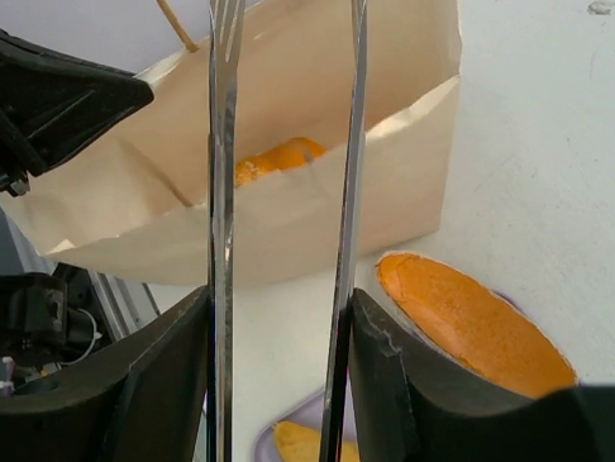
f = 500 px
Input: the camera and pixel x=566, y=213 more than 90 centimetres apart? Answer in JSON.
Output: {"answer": false}
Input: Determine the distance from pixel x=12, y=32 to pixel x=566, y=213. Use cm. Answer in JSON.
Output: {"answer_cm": 65.6}
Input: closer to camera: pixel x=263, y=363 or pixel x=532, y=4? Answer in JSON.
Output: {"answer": "pixel x=263, y=363"}
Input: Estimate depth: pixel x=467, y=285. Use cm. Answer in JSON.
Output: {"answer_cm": 45.6}
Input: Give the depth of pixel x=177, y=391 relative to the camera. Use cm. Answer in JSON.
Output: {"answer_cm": 10.4}
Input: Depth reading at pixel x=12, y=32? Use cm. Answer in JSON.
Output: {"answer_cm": 57.6}
